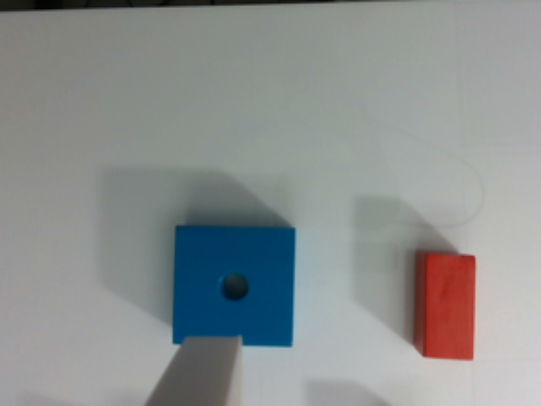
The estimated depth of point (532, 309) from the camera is 355 millimeters.
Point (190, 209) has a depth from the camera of 362 millimeters.
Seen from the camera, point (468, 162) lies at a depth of 358 millimeters.
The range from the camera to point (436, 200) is 358 millimeters.
